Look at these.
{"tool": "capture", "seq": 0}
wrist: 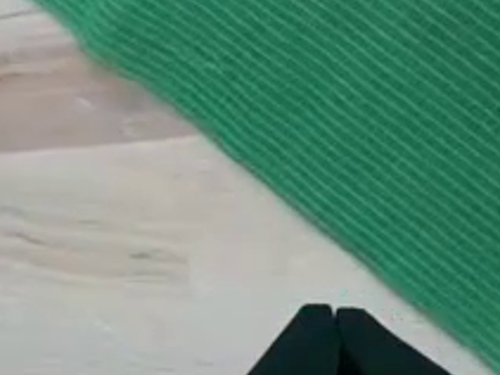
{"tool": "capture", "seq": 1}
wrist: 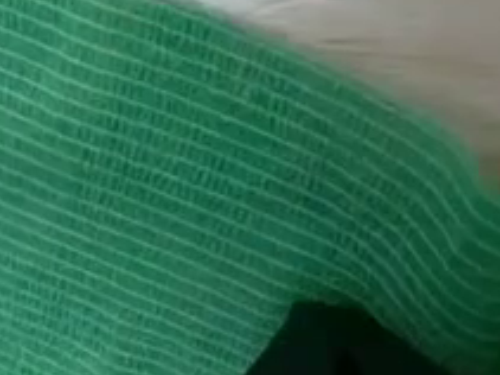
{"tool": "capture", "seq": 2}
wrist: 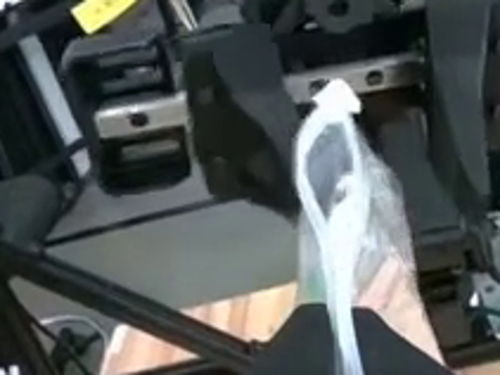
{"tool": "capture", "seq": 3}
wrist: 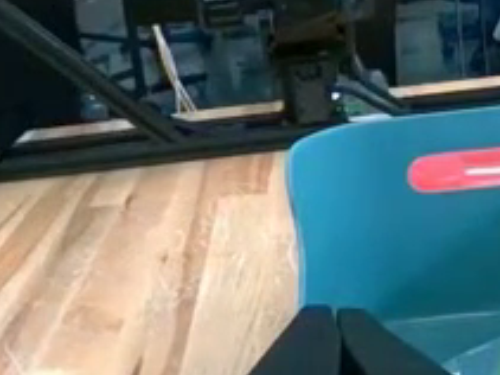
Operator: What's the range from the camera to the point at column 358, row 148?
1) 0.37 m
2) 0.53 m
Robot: 1)
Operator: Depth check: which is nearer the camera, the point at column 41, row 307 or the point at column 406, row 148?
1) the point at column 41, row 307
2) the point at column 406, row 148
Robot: 2)
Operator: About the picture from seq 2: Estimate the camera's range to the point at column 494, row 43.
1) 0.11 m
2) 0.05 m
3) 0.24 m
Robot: 3)
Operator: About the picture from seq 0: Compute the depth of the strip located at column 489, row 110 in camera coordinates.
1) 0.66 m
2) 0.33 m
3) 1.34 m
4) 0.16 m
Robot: 4)
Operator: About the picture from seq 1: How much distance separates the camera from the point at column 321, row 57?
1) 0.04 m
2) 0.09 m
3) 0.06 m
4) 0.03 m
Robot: 2)
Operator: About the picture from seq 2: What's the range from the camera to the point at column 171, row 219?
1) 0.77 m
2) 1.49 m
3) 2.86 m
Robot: 3)
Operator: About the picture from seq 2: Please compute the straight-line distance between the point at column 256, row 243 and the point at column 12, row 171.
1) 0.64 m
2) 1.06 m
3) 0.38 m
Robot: 2)
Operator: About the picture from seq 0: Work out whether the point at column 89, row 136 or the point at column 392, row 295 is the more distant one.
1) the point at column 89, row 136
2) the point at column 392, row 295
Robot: 1)
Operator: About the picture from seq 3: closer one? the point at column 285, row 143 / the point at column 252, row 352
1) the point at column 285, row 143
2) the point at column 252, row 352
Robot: 2)
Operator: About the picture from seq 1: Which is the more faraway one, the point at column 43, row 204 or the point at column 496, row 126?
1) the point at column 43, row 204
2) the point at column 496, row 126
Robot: 1)
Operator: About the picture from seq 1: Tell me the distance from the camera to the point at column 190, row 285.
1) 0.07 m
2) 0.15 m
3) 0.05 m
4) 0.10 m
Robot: 4)
